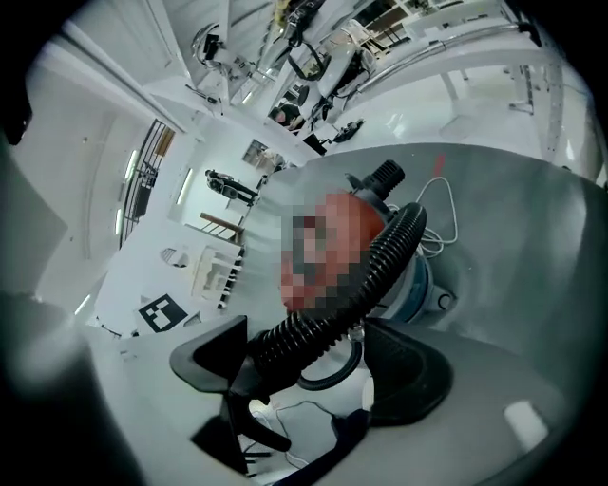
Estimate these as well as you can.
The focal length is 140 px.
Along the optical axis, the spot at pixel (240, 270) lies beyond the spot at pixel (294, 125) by 0.9m.
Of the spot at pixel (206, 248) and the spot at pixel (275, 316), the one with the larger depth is the spot at pixel (206, 248).
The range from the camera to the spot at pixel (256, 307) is 1.4m.
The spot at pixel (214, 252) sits 2.4m from the camera.
